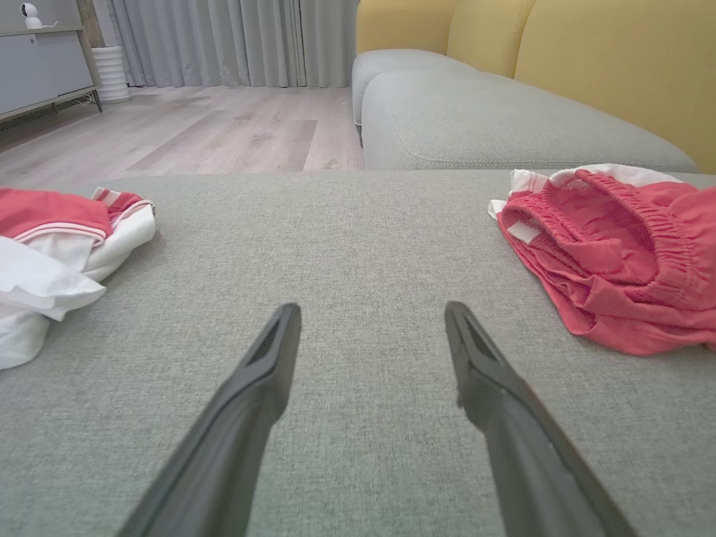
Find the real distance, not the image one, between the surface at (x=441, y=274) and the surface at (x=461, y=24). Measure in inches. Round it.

~99 in.

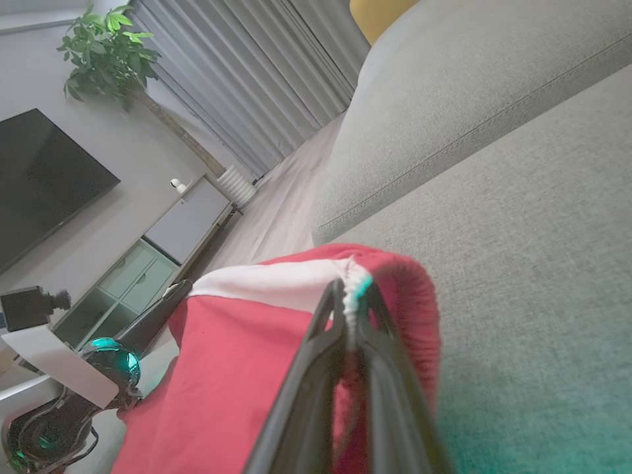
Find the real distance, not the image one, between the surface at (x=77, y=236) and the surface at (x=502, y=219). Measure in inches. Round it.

~110 in.

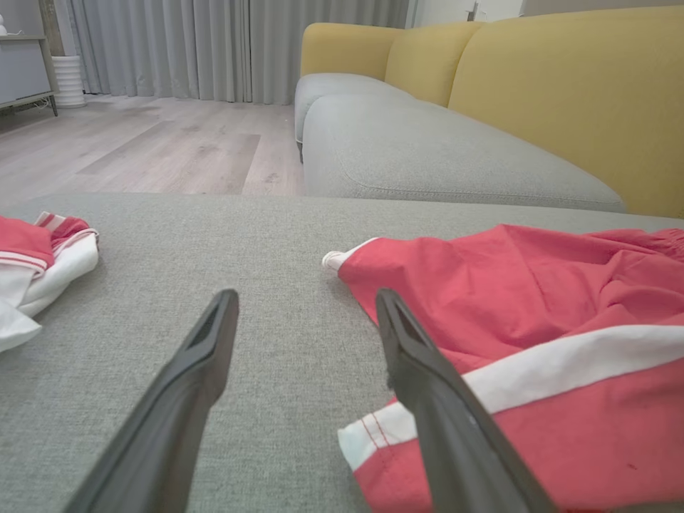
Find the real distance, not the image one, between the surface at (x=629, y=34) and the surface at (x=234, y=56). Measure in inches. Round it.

~127 in.

